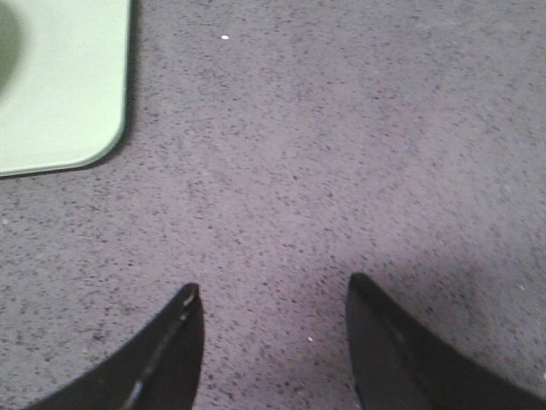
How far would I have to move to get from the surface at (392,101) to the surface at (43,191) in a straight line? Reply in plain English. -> Estimated: 258 mm.
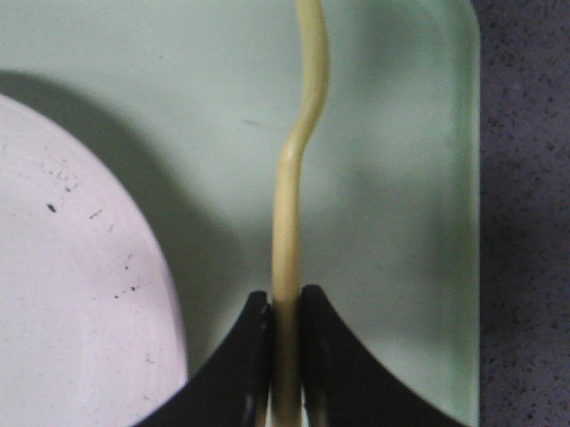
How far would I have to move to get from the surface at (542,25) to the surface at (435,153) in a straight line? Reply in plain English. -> Estimated: 65 mm.
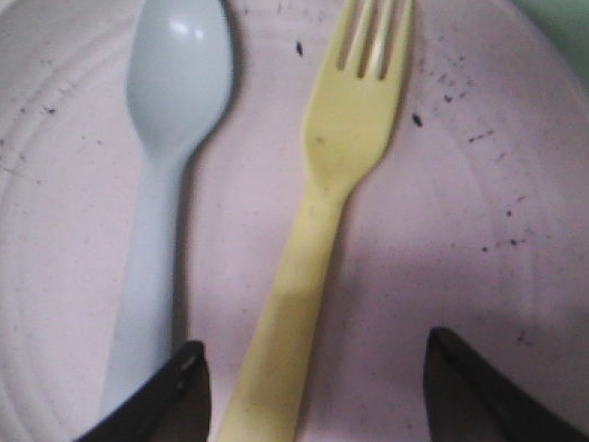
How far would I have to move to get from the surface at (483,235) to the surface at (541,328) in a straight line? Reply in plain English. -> Estimated: 28 mm.
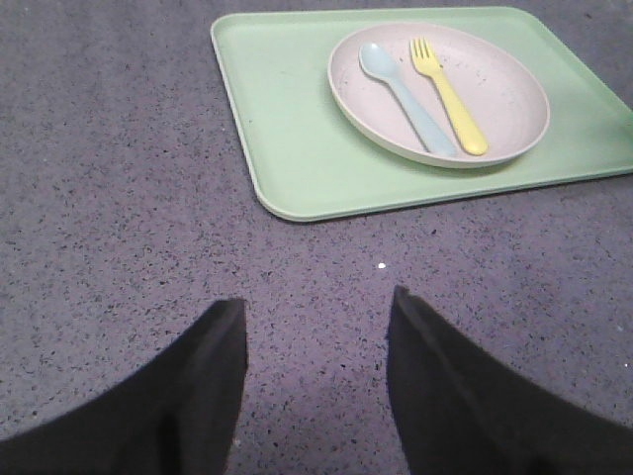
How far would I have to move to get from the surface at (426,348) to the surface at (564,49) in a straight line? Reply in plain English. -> Estimated: 545 mm.
